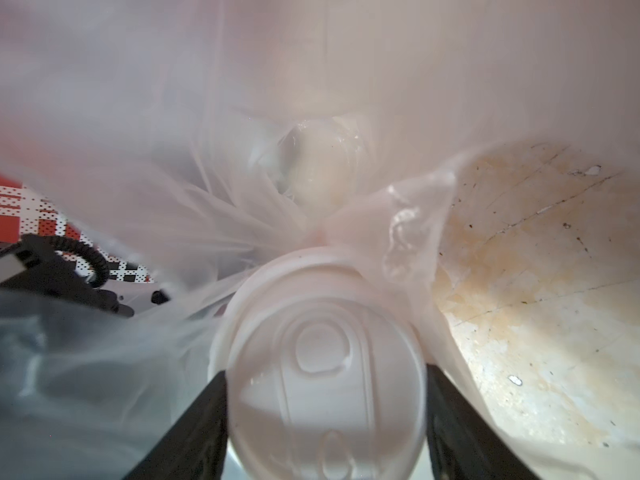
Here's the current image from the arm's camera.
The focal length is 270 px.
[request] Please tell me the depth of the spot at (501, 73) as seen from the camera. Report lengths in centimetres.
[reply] 22 centimetres.
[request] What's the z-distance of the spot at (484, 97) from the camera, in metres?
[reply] 0.23 metres.
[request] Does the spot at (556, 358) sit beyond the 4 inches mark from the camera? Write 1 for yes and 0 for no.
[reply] 1
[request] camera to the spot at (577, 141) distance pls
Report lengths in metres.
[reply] 0.18 metres.
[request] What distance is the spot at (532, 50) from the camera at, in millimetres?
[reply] 204 millimetres.
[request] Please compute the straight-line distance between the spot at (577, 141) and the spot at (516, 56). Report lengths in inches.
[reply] 3 inches.
